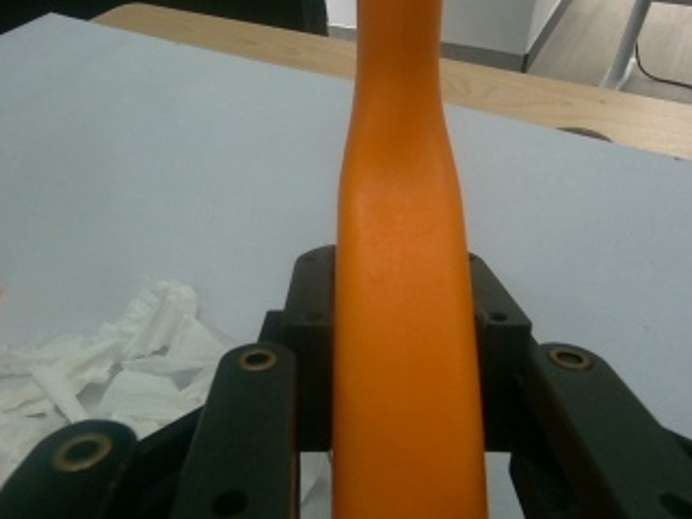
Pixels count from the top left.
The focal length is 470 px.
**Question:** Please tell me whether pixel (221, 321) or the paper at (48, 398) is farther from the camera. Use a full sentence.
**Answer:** Of pixel (221, 321) and the paper at (48, 398), the one farther from the camera is pixel (221, 321).

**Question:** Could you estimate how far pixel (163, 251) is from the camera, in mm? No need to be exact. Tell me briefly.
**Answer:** The photo places pixel (163, 251) at a depth of 247 millimeters.

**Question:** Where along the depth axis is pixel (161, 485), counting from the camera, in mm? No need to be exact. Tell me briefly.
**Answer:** The photo places pixel (161, 485) at a depth of 63 millimeters.

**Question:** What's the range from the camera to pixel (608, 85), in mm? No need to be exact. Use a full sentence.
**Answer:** From where the picture was taken, pixel (608, 85) is about 1452 millimeters away.

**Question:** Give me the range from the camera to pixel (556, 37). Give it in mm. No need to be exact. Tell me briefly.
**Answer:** The photo places pixel (556, 37) at a depth of 1702 millimeters.

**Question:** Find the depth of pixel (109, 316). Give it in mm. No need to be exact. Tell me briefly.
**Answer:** From the lens, pixel (109, 316) is about 221 millimeters away.

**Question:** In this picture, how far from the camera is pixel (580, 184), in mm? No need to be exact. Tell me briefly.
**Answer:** Pixel (580, 184) appears at a camera distance of 259 millimeters.

